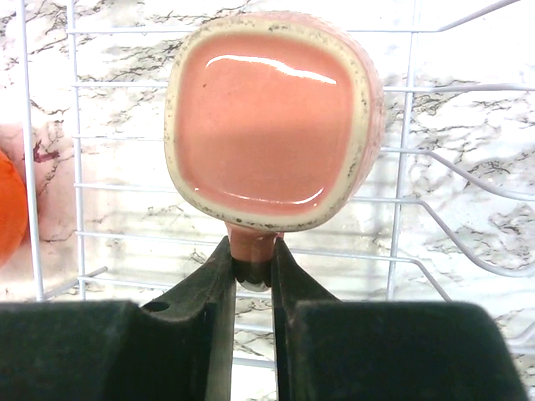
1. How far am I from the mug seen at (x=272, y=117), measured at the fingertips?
3.3 inches
